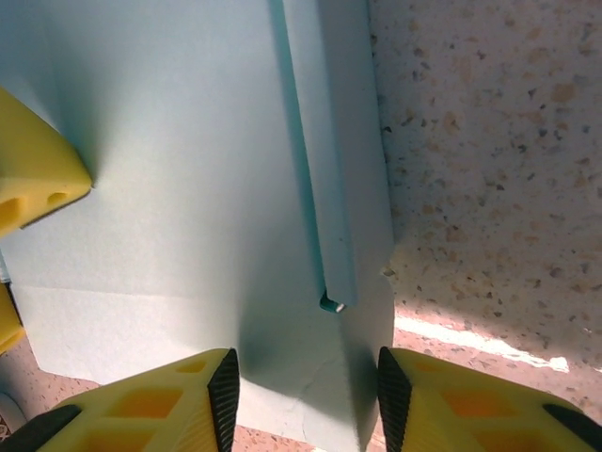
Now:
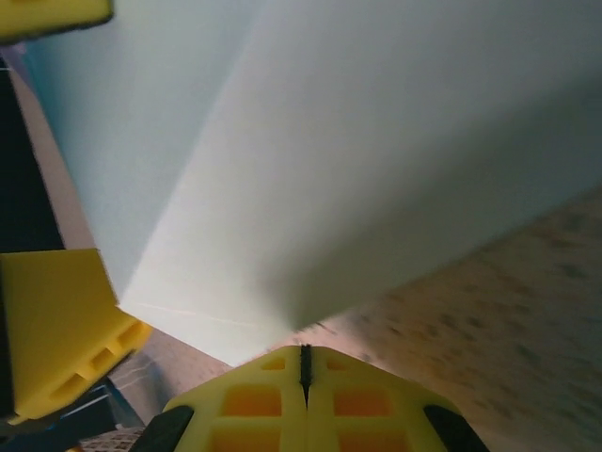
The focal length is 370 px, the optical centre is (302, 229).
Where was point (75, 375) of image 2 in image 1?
out of view
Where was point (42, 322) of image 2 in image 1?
out of view
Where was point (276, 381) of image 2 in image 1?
on the gripper
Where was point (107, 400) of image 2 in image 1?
out of view
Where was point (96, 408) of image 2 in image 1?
out of view
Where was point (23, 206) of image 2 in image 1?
out of view
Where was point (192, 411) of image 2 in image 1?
on the gripper
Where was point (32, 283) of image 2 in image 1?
out of view
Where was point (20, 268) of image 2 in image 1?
out of view
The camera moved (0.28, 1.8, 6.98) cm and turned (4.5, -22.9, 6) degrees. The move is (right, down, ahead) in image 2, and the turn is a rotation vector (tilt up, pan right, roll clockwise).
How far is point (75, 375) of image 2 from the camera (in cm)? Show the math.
Same point in image 1: out of view, so can't triangulate
Depth by eye ≈ 11.9 cm
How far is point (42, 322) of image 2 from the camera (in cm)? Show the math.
Same point in image 1: out of view, so can't triangulate
Depth by eye ≈ 11.7 cm
